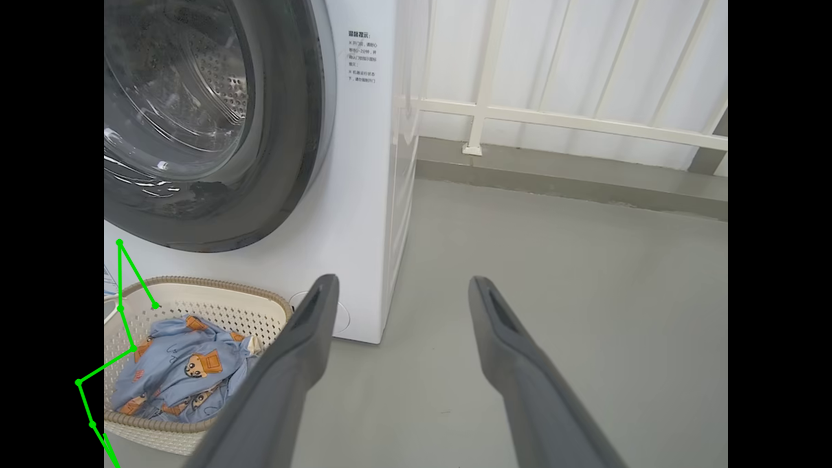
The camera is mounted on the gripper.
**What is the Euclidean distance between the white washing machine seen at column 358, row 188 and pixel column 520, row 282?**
19.8 in.

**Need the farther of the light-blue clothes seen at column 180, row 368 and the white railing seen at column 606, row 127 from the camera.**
The white railing.

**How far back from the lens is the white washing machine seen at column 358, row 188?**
15.8 in.

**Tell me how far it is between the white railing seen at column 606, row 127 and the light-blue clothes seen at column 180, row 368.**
49.4 in.

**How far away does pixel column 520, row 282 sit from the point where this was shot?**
30.4 in.

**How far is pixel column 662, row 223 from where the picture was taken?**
41.3 in.

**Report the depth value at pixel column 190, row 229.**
16.6 in.

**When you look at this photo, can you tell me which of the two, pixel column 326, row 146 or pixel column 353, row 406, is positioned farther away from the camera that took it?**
Pixel column 353, row 406.

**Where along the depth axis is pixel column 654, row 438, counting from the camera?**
20.2 in.

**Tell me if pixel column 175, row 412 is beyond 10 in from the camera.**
Yep.

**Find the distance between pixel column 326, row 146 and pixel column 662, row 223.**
42.6 in.

